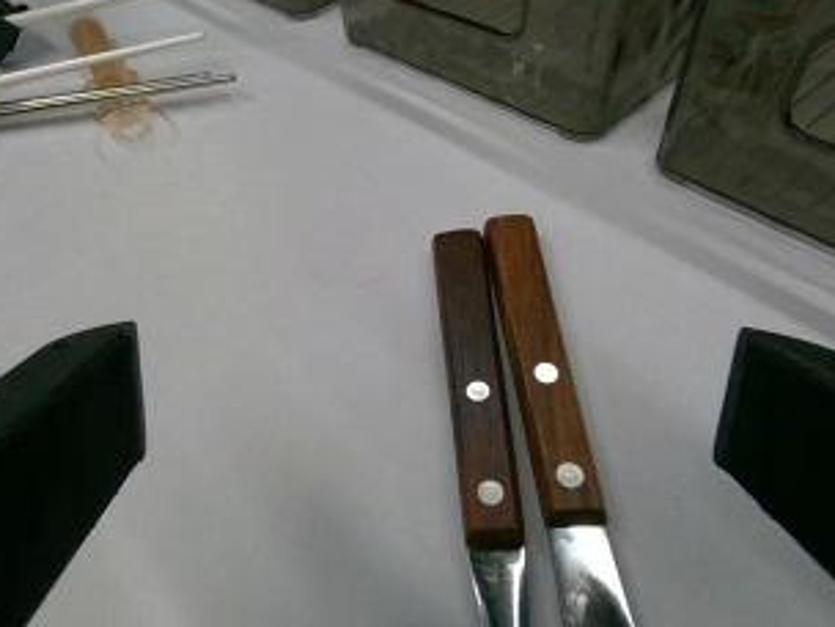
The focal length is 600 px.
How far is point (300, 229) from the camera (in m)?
0.213
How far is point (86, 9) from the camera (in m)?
0.350
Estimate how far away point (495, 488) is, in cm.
13.2
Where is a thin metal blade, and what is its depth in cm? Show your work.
Position in the image: (591, 598)
Opposite edges: (559, 582), (616, 573)
Apparent span = √((616 - 559)² + (582 - 573)²) = 58 px
Physical span ≈ 1.2 cm
Distance = focal length × physical span / apparent span = 600 × 1.2 / 58 = 12.4 cm
